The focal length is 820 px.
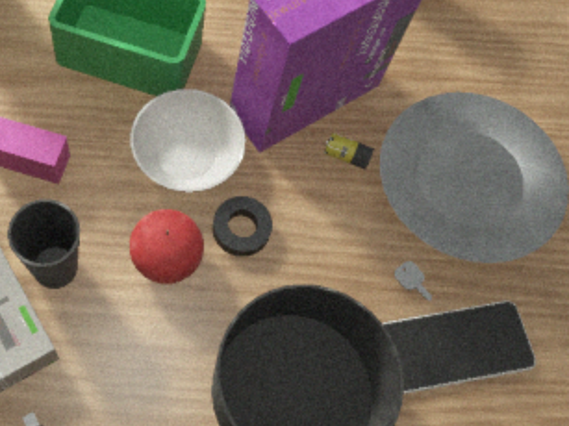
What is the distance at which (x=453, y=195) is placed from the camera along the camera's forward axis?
3.114ft

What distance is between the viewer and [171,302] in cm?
85.4

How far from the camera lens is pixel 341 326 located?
2.787 ft

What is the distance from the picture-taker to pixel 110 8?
0.97 meters

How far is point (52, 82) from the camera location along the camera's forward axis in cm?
93.2

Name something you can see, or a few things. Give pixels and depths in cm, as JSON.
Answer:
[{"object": "bin", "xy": [128, 21], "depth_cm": 97.6}, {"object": "plate", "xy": [473, 176], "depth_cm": 96.2}, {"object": "phone", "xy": [462, 345], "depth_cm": 87.9}, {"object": "cup", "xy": [47, 241], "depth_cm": 83.6}]

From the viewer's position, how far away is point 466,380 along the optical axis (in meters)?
0.86

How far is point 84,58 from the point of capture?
2.990 ft

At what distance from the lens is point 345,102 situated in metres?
0.97
